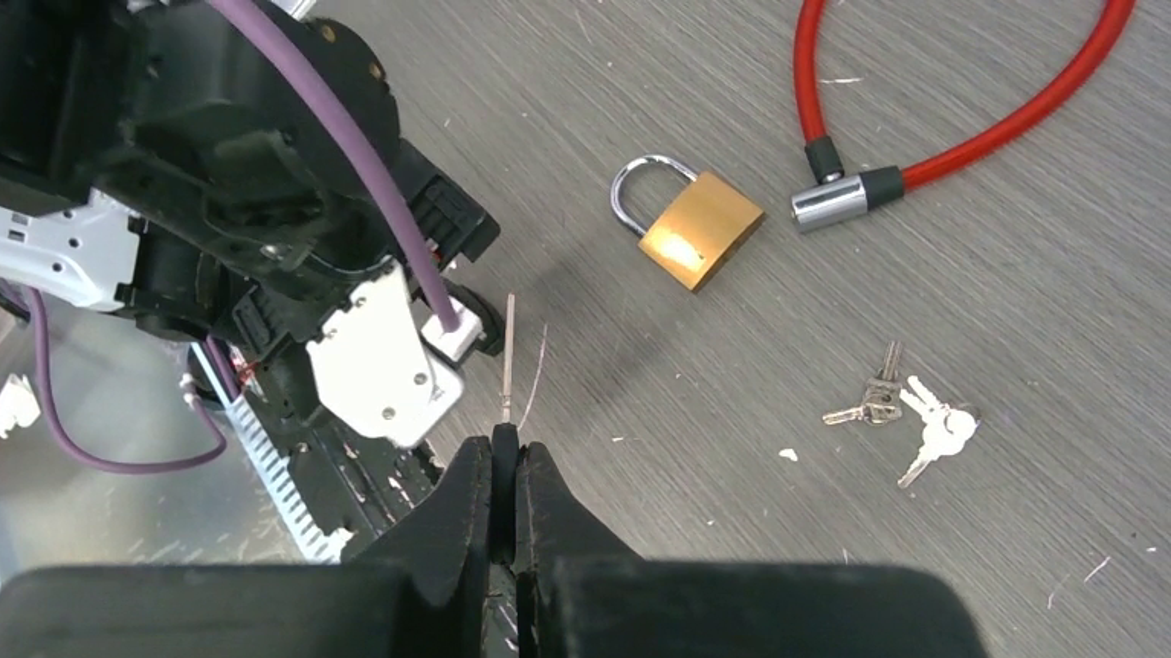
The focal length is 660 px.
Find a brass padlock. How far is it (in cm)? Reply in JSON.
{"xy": [710, 220], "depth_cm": 42.3}
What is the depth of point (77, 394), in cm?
67.5
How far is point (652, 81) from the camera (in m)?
0.472
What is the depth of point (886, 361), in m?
0.384
